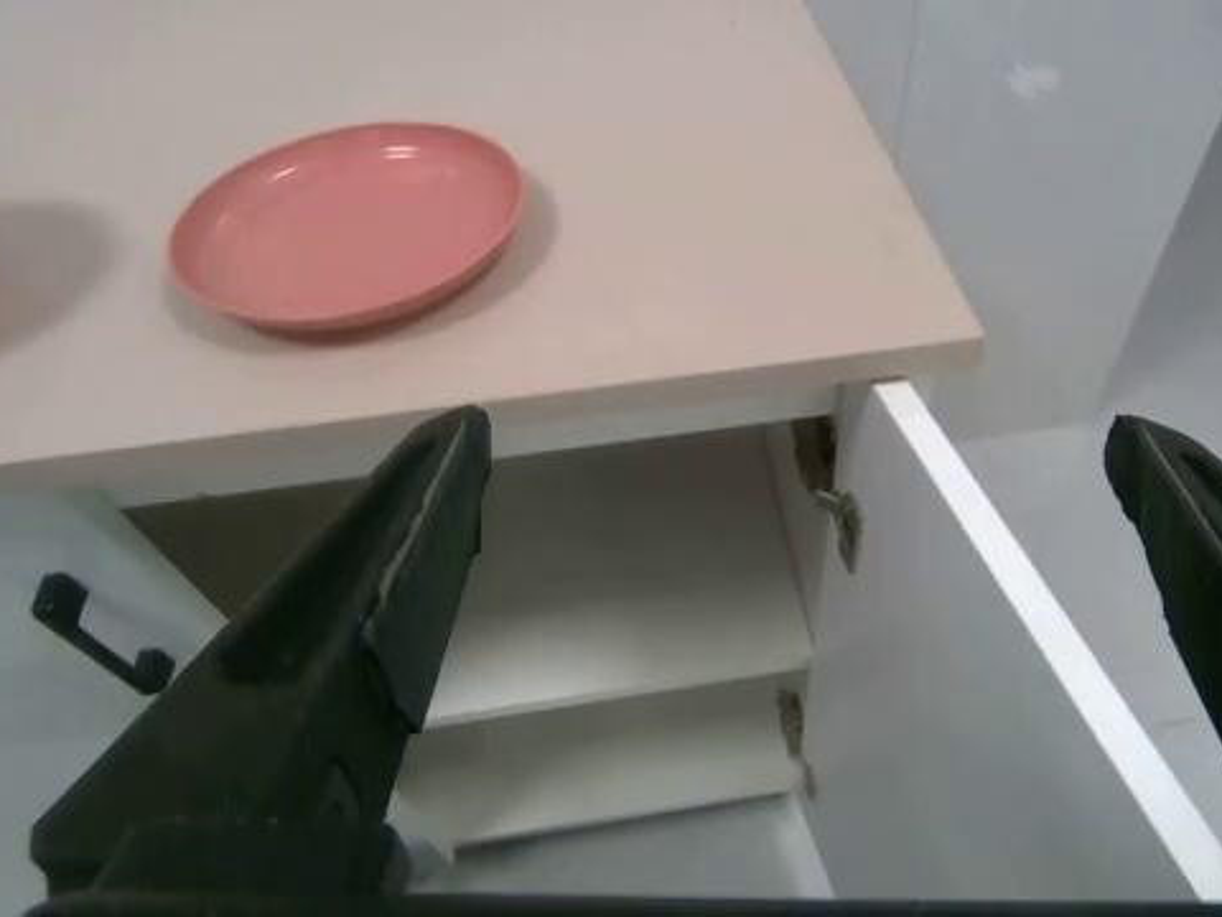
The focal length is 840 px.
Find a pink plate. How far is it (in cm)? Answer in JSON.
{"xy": [357, 220], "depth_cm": 44.5}
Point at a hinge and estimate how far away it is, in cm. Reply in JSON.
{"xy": [838, 513], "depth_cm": 51.4}
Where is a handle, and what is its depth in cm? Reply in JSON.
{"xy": [59, 599], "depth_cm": 42.9}
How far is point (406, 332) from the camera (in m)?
0.40
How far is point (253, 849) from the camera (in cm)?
6.1
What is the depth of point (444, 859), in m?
0.94
